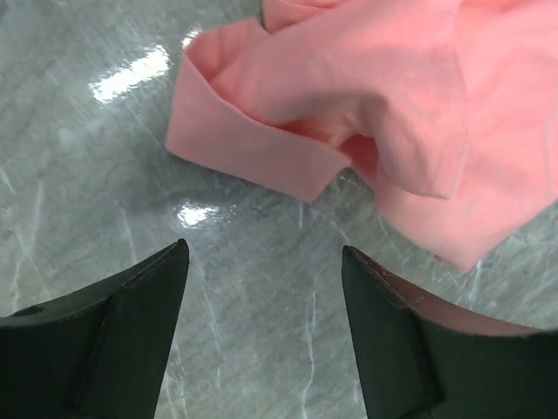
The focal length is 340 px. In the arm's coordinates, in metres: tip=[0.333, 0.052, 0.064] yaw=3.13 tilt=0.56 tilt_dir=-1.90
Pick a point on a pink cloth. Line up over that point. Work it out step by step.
Pink cloth: pixel (427, 95)
Where the gripper would land: (250, 210)
Gap right in the image ≈ 0.051 m
Gap up in the image ≈ 0.066 m
Image right, in the arm's axes = (cos(yaw), sin(yaw)) = (cos(3.13), sin(3.13)) = (-1.000, 0.012)
Image up, in the arm's axes = (-sin(yaw), cos(yaw)) = (-0.012, -1.000)
Move = gap right × image right + gap up × image up = 0.051 × (-1.000, 0.012) + 0.066 × (-0.012, -1.000) = (-0.052, -0.065) m
Target = tip + move = (0.333, 0.052) + (-0.052, -0.065) = (0.281, -0.013) m
Length of the move = √((-0.052)² + (-0.065)²) = 0.083 m
Lined up before moving (within 0.02 m)? 0.083 ≥ 0.02, so no
